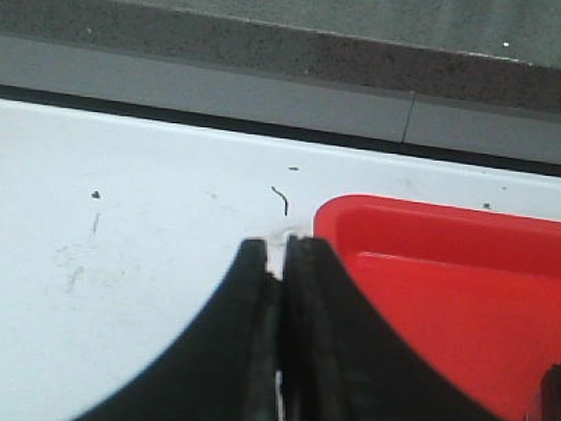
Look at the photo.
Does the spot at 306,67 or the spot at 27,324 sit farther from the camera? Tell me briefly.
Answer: Farther: the spot at 306,67
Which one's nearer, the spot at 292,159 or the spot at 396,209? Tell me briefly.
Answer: I'd say the spot at 396,209.
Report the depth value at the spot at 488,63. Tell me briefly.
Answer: Estimated at 50.4cm.
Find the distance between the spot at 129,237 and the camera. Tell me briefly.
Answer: About 42.8cm from the camera.
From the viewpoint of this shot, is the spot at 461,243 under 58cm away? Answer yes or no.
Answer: Yes
